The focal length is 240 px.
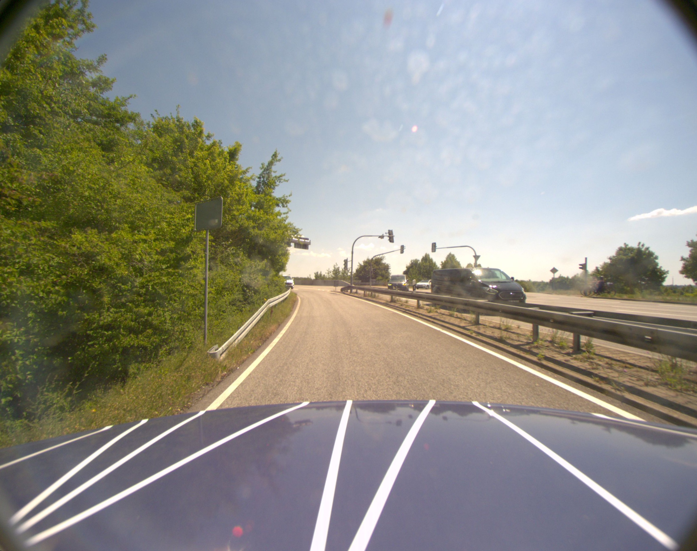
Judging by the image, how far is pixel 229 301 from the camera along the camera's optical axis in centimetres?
954

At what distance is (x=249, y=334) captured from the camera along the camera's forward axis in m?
6.65

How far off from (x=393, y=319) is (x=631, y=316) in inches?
376

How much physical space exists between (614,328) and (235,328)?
27.6ft

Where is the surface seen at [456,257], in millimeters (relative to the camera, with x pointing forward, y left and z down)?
(54703, -23894, -4662)

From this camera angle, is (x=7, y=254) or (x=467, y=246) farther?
(x=467, y=246)

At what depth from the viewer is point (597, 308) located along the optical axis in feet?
39.8

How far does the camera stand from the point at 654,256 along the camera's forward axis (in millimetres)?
36184

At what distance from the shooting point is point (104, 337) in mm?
3624

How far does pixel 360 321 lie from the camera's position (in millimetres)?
9239

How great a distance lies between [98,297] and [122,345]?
0.93 meters

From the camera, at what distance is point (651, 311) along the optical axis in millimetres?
11283

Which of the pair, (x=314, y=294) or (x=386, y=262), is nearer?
(x=314, y=294)

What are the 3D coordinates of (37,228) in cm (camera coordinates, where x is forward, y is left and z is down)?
(365, 467, -74)

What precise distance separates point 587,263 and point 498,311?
23055 millimetres

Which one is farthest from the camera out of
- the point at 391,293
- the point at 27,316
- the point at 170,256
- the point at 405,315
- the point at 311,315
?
the point at 391,293

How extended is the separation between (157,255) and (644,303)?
2408 centimetres

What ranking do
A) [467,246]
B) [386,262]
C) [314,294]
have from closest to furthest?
[314,294] < [467,246] < [386,262]

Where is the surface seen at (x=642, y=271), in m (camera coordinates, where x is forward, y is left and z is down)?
(36.44, -43.53, -0.93)

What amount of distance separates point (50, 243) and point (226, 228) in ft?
24.0

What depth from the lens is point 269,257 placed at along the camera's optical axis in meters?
14.4

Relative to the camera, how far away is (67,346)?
3.27m

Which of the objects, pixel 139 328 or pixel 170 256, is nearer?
pixel 139 328
